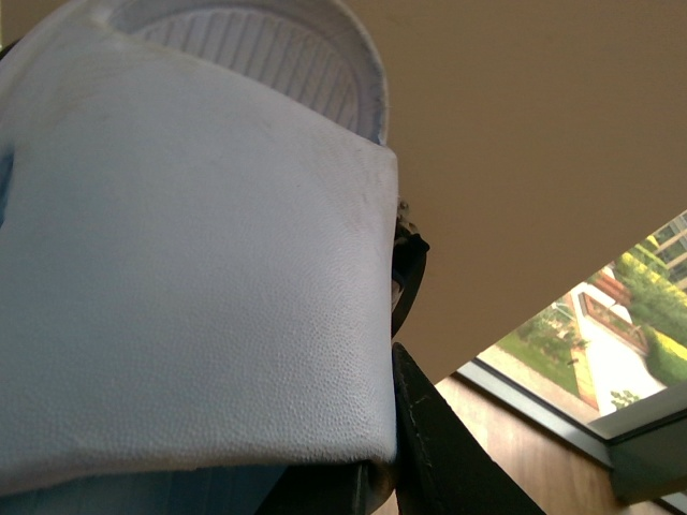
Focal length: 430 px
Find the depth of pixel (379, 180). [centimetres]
9.9 cm

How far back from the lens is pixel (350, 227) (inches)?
3.3 in

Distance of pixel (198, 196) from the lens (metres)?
0.072 m

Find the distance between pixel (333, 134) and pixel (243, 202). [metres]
0.032 m

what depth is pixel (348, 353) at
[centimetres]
7.0 cm

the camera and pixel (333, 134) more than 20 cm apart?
nope

